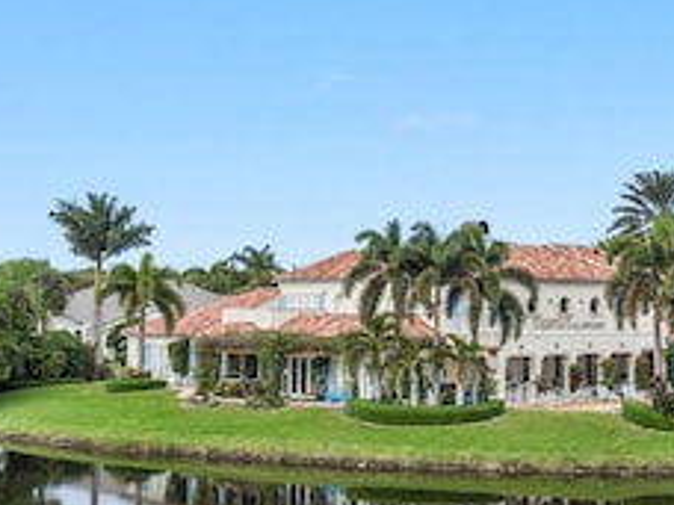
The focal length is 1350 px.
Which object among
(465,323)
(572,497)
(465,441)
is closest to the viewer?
(572,497)

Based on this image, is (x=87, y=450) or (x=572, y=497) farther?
(x=87, y=450)

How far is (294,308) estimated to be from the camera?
7600 centimetres

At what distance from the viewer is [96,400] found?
7521cm

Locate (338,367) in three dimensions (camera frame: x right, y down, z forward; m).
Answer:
(0.13, 5.96, 70.16)

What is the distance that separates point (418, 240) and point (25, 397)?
2920cm

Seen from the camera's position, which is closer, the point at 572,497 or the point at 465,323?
the point at 572,497

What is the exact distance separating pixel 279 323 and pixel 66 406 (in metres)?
12.2

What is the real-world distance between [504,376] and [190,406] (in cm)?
1594

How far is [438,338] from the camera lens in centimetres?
6213

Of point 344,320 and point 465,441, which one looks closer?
point 465,441

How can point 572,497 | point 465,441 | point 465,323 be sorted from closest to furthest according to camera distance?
point 572,497, point 465,441, point 465,323

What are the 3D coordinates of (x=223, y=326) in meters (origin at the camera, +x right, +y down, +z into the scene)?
(-6.29, 4.18, 77.49)

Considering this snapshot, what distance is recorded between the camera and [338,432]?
59.9m

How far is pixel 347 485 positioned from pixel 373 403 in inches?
381

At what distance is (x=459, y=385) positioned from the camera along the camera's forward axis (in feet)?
200

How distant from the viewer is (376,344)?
61138mm

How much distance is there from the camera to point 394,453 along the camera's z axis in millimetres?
56271

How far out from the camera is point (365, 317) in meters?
62.4

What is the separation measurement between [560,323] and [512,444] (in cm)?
1589

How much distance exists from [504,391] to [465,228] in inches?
402

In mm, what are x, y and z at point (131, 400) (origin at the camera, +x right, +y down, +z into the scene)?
(-10766, 7871, 73726)

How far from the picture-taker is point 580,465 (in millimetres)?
53340
